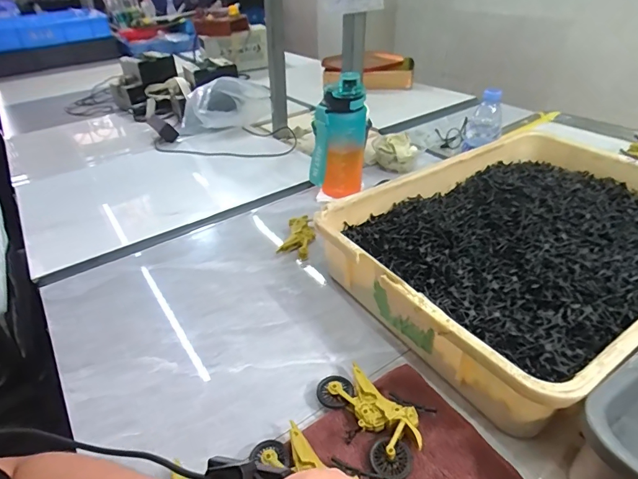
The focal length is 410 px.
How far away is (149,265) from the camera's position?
2.040 feet

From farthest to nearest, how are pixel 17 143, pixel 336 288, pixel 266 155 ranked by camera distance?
pixel 17 143, pixel 266 155, pixel 336 288

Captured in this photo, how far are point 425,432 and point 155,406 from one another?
28.2 cm

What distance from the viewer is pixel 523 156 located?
30.46 inches

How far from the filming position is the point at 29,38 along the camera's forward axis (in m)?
1.717

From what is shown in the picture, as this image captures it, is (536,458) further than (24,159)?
No

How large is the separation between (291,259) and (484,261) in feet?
0.899

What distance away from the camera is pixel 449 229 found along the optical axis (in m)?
0.582

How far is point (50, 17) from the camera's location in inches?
71.02

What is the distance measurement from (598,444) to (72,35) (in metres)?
2.219

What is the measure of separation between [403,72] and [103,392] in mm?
1236

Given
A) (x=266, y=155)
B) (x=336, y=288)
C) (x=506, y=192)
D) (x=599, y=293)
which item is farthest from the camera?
(x=266, y=155)

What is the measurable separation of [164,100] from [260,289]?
85.0cm

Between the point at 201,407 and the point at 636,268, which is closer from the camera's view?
the point at 201,407

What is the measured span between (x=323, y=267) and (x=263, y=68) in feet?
3.818

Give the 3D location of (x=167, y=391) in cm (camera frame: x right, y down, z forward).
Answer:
(-17.1, 17.1, 45.2)

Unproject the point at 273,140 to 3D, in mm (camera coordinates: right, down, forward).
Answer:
(-116, -247, 1016)

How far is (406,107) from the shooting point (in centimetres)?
124.9

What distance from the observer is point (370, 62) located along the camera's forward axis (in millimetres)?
1403

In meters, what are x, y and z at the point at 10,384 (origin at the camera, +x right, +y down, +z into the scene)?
(-0.441, 0.208, 0.562)

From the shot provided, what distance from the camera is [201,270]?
0.624m

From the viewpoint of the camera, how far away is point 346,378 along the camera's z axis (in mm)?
449
